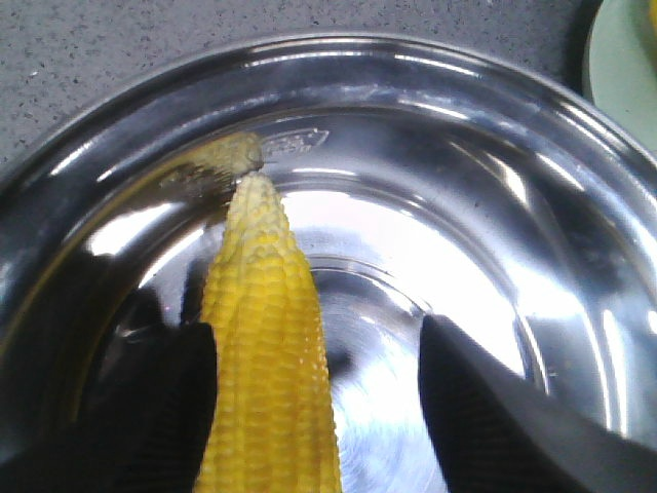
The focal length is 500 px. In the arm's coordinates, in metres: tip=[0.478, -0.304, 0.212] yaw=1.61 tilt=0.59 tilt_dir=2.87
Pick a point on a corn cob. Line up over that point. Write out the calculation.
Corn cob: pixel (272, 444)
Going straight down, the gripper lands at: (291, 343)
Offset right in the image ≈ -0.006 m
Offset up in the image ≈ -0.029 m
Image right, in the arm's axes = (cos(yaw), sin(yaw)) = (cos(1.61), sin(1.61)) = (-0.039, 0.999)
Image up, in the arm's axes = (-sin(yaw), cos(yaw)) = (-0.999, -0.039)
Move = offset right × image right + offset up × image up = -0.006 × (-0.039, 0.999) + (-0.029) × (-0.999, -0.039) = (0.029, -0.005) m
Goal = tip + move = (0.478, -0.304) + (0.029, -0.005) = (0.507, -0.309) m
Length of the move = √(0.029² + (-0.005)²) = 0.029 m
Already lined up (within 0.02 m)? 0.029 ≥ 0.02, so no
